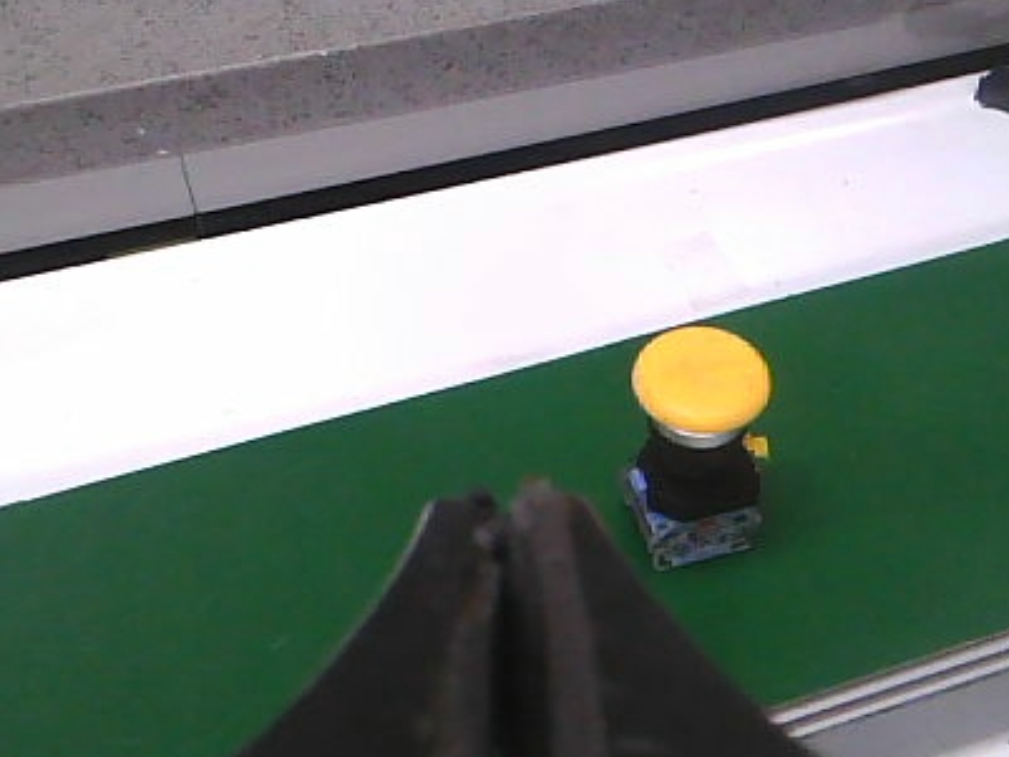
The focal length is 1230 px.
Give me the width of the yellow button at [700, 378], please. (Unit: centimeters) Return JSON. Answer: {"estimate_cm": 3.7}
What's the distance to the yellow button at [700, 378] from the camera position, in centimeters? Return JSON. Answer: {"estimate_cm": 33.7}
